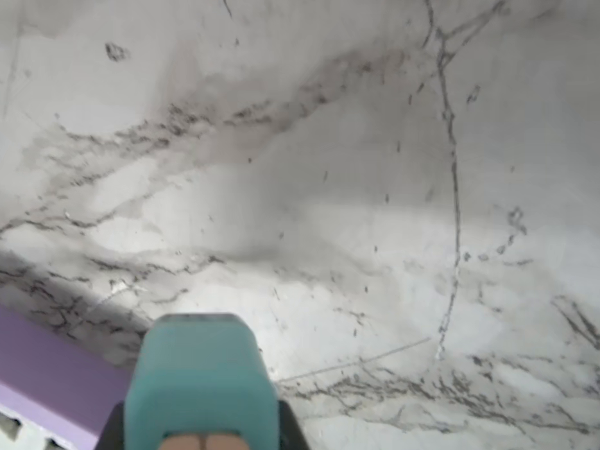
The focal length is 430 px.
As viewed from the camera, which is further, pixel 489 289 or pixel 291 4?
pixel 489 289

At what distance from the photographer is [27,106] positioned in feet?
0.453

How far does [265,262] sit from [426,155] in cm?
6.2

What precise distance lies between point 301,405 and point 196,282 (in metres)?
0.058

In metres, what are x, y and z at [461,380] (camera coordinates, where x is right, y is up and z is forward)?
(0.052, -0.049, 0.168)

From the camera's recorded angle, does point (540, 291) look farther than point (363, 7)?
Yes

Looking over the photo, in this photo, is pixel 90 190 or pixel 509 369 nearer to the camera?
pixel 90 190

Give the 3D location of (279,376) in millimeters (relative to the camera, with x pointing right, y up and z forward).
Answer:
(-9, -51, 165)

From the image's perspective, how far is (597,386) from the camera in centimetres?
17.1

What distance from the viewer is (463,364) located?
16.7cm

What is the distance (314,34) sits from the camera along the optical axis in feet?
0.457

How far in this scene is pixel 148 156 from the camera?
0.472 ft

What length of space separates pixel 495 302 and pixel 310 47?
0.324 ft

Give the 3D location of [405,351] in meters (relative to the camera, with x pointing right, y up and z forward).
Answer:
(0.034, -0.040, 0.165)

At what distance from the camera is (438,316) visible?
0.531 feet

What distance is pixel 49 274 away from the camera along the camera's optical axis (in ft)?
0.503

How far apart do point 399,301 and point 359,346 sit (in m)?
0.021

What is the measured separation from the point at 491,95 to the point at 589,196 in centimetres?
4.2

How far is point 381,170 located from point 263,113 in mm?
42

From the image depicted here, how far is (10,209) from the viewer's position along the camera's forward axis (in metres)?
0.147

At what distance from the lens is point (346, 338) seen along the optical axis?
0.162 meters
